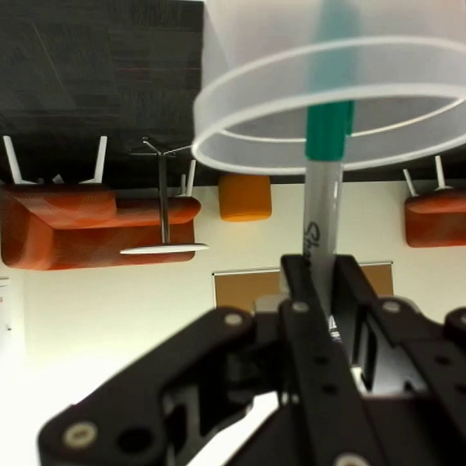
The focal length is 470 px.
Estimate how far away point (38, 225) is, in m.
3.28
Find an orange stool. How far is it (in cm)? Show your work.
Location: (244, 196)
Edges: (219, 198), (270, 198)
Size in pixels = 270 - 219 = 51 px
Actual size: about 46.0 cm
Depth = focal length * actual size / size in pixels = 470 * 46.0 / 51 = 423.9 cm
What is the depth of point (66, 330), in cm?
416.6
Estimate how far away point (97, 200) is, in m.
3.23
